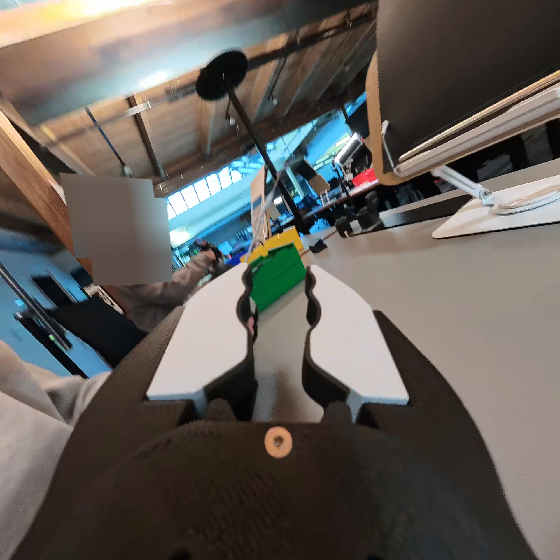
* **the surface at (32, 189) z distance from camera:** 1.552 metres.
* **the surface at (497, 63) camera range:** 0.260 metres.
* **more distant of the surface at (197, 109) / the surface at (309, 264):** The surface at (197, 109).
